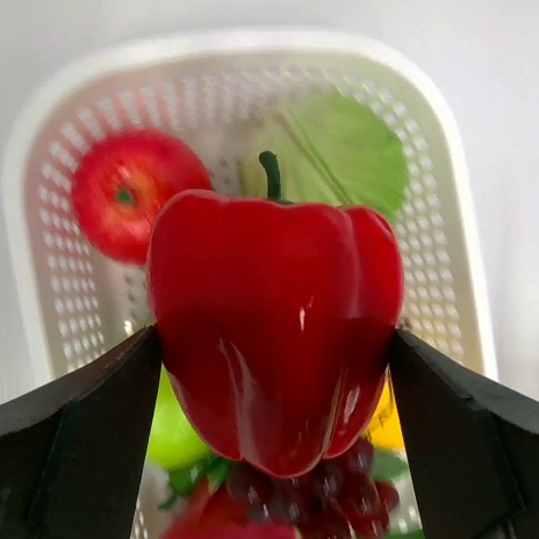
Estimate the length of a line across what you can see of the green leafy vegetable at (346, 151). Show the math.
Actual span: about 8.8 cm
Endpoints: (254, 136), (405, 161)
Span in pixels = sqrt((405 - 254)^2 + (161 - 136)^2) = 153 px
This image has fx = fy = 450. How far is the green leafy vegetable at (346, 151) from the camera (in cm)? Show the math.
Distance from the camera = focal length * actual span / span in pixels = 450 * 8.8 / 153 = 25.9 cm
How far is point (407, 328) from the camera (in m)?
0.325
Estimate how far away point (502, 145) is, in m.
0.359
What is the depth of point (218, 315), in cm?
11.8
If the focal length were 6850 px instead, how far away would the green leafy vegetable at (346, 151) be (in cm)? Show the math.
Distance from the camera = focal length * actual span / span in pixels = 6850 * 8.8 / 153 = 394.0 cm
